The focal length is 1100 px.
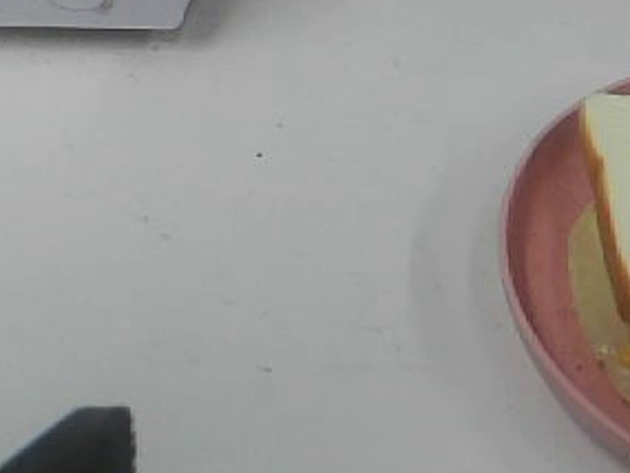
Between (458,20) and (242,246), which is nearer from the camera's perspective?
(242,246)

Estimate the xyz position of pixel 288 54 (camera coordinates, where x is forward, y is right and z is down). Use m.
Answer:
(0.546, -0.013, -0.090)

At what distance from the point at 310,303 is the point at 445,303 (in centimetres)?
5.4

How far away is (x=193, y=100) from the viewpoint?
53.0 centimetres

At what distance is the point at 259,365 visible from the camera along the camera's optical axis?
42.8 centimetres

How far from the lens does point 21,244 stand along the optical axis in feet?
1.579

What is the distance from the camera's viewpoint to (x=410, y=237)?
0.462 m

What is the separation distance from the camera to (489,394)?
40.9 cm

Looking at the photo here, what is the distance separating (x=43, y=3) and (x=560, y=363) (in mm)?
299

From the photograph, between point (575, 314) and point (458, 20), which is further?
point (458, 20)

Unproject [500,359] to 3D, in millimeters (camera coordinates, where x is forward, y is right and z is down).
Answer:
(418, 71, 47)

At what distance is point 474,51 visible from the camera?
1.757ft

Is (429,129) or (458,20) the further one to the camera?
(458,20)

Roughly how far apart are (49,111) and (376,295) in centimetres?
19.1

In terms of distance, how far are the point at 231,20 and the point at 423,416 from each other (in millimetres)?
252

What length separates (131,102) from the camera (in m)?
0.534

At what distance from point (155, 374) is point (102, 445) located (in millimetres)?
324

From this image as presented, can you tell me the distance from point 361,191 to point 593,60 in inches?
5.49

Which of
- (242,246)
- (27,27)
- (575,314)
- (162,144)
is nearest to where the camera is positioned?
(575,314)

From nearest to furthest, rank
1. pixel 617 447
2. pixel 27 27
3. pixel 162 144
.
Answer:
pixel 617 447 < pixel 162 144 < pixel 27 27

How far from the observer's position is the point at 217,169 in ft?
1.637

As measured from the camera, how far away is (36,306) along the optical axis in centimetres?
45.8

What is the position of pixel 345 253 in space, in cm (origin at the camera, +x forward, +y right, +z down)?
(46.0, 1.3, 0.7)
